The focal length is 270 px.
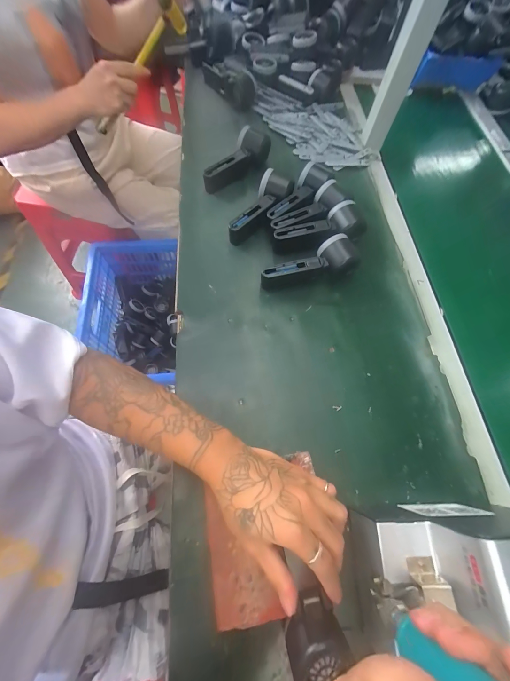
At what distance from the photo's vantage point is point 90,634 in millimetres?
359

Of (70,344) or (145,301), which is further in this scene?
(145,301)

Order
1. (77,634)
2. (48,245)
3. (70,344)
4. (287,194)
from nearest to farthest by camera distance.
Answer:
1. (70,344)
2. (77,634)
3. (287,194)
4. (48,245)

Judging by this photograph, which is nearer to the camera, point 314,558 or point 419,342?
point 314,558

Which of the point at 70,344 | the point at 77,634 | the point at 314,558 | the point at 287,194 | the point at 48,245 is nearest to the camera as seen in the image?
the point at 314,558

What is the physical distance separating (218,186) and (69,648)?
74.5cm

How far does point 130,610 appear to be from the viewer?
1.334ft

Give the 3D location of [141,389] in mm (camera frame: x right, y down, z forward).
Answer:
(-132, 57, 314)

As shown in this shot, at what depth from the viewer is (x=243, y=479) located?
10.59 inches

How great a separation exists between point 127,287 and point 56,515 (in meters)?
0.910

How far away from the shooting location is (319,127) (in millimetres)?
633

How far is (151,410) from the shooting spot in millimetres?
302

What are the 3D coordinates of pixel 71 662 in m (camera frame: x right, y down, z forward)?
(-0.226, 0.396, 0.335)

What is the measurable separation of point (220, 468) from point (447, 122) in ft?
4.037

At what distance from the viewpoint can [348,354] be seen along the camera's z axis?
429mm

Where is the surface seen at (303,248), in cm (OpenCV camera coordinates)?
(8.6, -16.4, 48.5)

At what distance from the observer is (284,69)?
0.704m

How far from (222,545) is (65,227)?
1033 mm

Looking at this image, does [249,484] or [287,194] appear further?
[287,194]

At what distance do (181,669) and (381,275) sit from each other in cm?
56.9

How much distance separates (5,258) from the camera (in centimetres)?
132.4

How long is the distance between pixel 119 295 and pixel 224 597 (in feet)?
3.141

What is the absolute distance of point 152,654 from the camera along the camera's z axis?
39.4 cm
